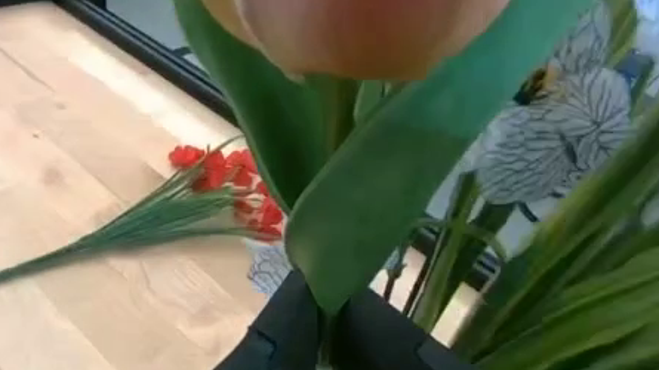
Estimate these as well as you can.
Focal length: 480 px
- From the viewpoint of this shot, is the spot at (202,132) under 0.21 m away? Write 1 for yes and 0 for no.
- 0
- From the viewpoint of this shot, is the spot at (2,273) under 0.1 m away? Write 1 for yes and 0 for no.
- 0
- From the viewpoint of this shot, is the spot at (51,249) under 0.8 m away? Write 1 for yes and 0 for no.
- 1
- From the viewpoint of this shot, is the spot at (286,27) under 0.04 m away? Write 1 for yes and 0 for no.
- 0
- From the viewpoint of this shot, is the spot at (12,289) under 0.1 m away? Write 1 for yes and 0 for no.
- 0
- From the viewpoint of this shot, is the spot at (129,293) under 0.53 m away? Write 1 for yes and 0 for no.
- 1
